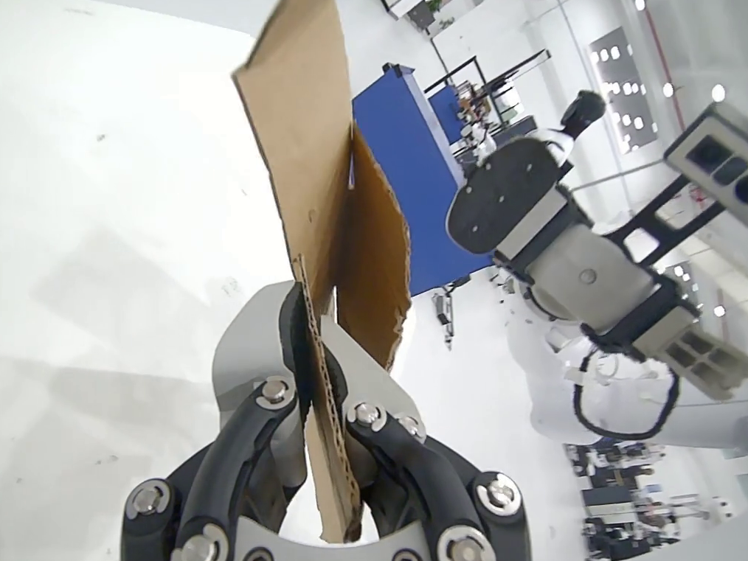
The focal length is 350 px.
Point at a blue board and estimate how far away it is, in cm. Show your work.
Location: (395, 117)
Edges: (384, 74), (452, 281)
Apparent span = sqrt((452 - 384)^2 + (281 - 74)^2) = 218 px
Physical span: about 62.2 cm
Distance = focal length * physical span / apparent span = 350 * 62.2 / 218 = 99.9 cm
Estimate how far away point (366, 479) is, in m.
0.086
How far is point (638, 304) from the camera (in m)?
0.174
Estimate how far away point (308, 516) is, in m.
0.339
